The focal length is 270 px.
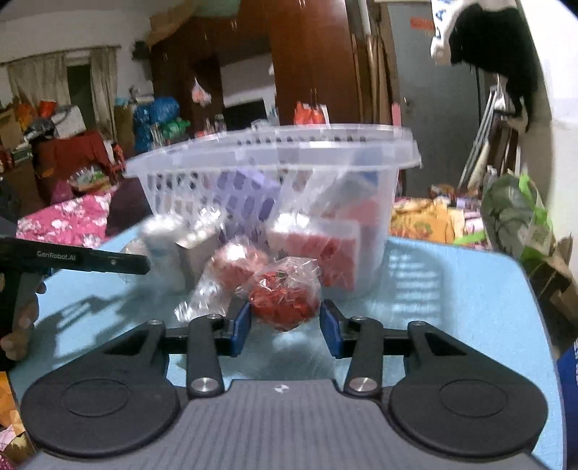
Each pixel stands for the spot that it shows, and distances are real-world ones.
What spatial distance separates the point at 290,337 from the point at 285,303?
0.077 m

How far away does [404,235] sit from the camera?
2.444 feet

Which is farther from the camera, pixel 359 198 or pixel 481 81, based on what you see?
pixel 481 81

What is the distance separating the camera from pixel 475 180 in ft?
4.205

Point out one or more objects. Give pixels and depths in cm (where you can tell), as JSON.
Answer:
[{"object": "blue table", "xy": [452, 282], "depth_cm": 22.1}, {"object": "green plant bag", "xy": [513, 217], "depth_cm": 61.4}, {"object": "clear plastic basket", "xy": [354, 159]}, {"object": "white roll", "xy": [163, 246], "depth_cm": 22.1}]

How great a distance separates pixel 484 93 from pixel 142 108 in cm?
371.7

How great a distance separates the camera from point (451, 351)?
0.219 ft

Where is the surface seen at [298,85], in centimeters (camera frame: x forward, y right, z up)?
(212.3, 11.0, 138.8)

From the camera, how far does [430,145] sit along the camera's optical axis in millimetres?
2089

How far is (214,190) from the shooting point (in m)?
0.216

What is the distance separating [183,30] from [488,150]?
3.315m

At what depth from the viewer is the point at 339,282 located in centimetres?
21.3

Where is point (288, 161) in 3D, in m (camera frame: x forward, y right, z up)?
(0.164, 0.001, 0.049)

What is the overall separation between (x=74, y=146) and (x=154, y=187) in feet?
10.056

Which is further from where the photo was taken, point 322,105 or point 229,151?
point 322,105

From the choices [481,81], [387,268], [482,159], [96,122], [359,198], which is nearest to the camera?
[359,198]

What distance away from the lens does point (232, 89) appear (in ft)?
9.663

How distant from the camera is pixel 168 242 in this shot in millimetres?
221
